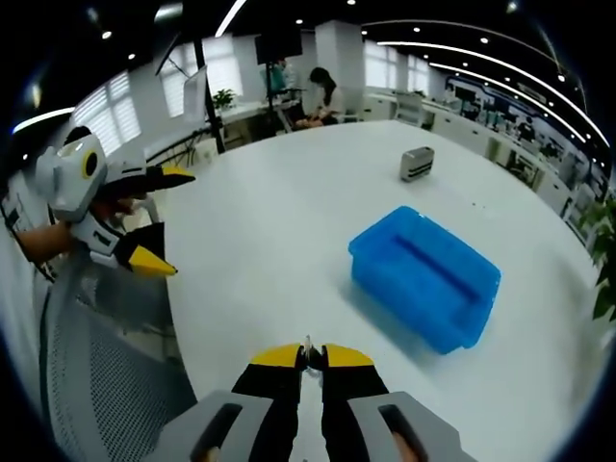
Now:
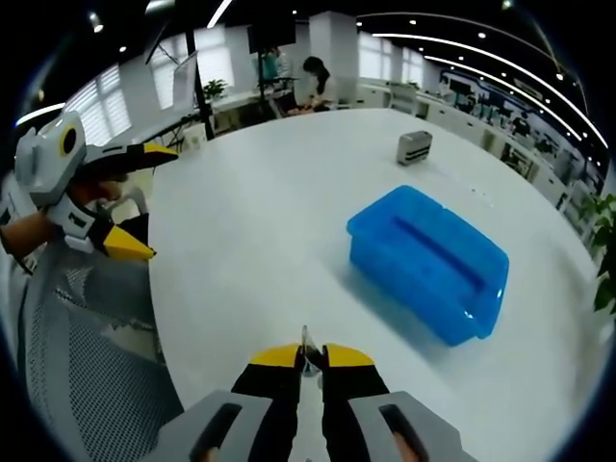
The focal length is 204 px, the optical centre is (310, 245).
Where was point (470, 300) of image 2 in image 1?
[462, 312]
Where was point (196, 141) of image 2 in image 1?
[208, 155]
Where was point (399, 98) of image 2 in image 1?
[406, 108]
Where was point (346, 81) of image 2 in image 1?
[353, 91]
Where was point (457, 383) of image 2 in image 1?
[447, 389]
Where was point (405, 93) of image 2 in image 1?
[411, 102]
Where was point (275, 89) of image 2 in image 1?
[283, 99]
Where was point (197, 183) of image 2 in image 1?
[210, 199]
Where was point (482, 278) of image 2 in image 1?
[475, 291]
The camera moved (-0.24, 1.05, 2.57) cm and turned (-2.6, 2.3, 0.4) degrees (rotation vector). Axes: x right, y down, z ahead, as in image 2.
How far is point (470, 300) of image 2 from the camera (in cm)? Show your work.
In image 1: (462, 312)
Lens distortion: too large to triangulate
Estimated depth ~ 17.7 cm
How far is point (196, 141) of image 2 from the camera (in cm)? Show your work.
In image 1: (208, 155)
Lens distortion: too large to triangulate
Estimated depth ~ 46.0 cm
